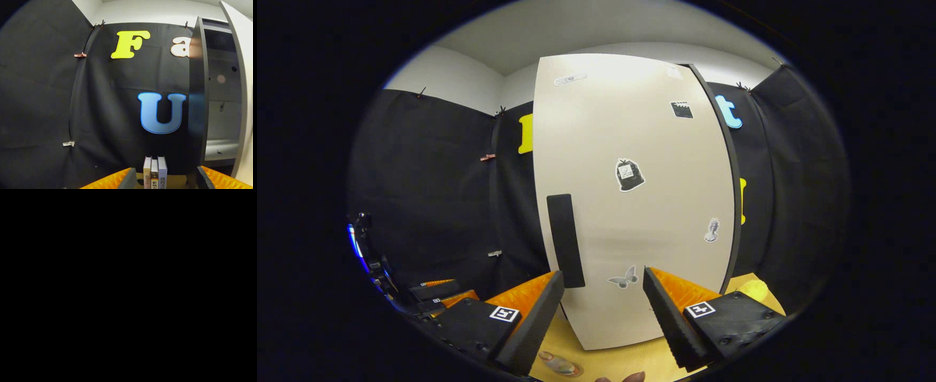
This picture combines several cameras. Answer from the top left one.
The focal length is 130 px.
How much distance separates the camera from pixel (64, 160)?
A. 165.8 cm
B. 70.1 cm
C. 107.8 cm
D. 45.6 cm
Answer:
B
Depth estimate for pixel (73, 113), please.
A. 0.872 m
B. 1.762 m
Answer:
A
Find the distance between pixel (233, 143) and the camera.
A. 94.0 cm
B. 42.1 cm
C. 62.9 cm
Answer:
B
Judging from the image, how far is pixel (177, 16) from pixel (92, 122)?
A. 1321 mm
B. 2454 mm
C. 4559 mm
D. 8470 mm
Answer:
A
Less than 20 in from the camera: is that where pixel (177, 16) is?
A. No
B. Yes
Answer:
A
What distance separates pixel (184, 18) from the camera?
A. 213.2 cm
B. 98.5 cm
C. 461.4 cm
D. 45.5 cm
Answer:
B
